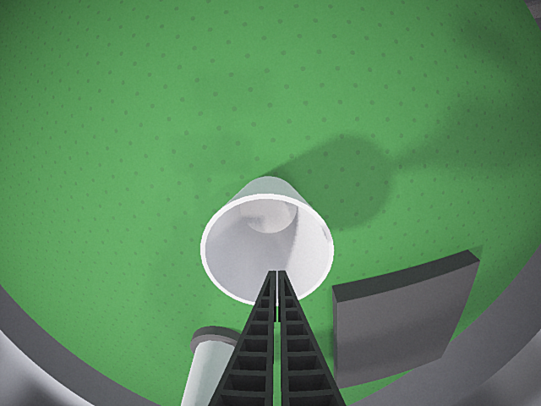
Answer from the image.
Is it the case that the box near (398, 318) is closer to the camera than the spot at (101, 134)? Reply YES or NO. NO
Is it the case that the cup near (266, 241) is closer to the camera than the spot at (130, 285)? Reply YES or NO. YES
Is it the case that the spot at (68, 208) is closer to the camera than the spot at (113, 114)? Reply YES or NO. NO
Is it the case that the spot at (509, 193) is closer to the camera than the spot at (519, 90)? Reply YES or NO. NO
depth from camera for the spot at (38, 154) The camera is 22.7 cm from the spot at (38, 154).
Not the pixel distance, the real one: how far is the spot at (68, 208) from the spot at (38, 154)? About 9.2 cm.
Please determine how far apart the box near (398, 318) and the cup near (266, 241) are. Best guess: 21.1 cm.
